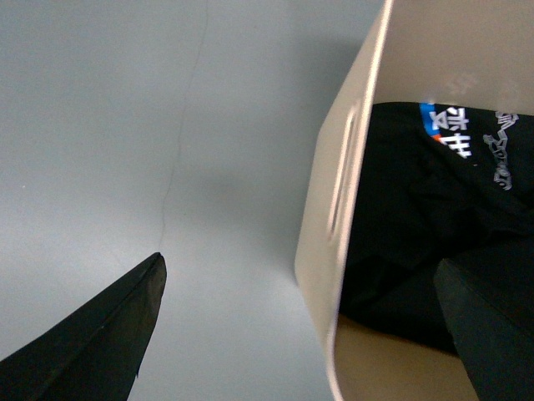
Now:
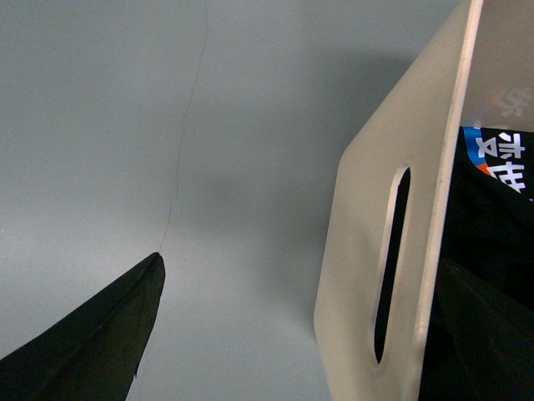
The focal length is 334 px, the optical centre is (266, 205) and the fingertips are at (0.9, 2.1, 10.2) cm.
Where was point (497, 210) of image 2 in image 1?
[447, 171]
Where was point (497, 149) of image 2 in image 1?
[447, 122]
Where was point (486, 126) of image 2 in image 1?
[438, 102]
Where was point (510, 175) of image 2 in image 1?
[458, 145]
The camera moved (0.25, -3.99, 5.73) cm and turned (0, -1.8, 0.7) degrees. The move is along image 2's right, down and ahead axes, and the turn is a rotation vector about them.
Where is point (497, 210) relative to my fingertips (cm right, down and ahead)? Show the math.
Match in image 1: (447, 171)
Lens distortion: small
With the camera's turn undone = (447, 171) rotated by (0, 1.8, -0.7) degrees = (460, 168)
Shift in y = 168 - 210 = -42 px
Pixels from centre = 168 - 205 = -37 px
Depth = (focal length · move down - pixels from centre · move ahead) / shift = (334 · (-3.99) - (-37) · 5.73) / (-42) = (-1332.66 - (-212.01)) / (-42) = -1120.65 / (-42) = 26.7 cm
Right of the camera ≈ 18.7 cm
Down from the camera ≈ 0.4 cm
Offset = (right, down, depth) - fingertips = (18.7, 0.4, 26.7) - (0.9, 2.1, 10.2) = (17.8, -1.7, 16.5) cm
If I closed now, would that point be between the fingertips? no
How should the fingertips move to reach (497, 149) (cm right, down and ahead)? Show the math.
Match in image 1: (447, 122)
Lens distortion: small
With the camera's turn undone = (447, 122) rotated by (0, 1.8, -0.7) degrees = (460, 118)
Shift in x = 460 - 497 = -37 px
Pixels from centre = 460 - 266 = 194 px
Depth = (focal length · move right - pixels from centre · move ahead) / shift = (334 · 0.25 - 194 · 5.73) / (-37) = (83.5 - 1111.62) / (-37) = -1028.12 / (-37) = 27.8 cm
Right of the camera ≈ 19.5 cm
Down from the camera ≈ -4.7 cm
Offset = (right, down, depth) - fingertips = (19.5, -4.7, 27.8) - (0.9, 2.1, 10.2) = (18.6, -6.8, 17.6) cm
If I closed now, would that point be between the fingertips? no
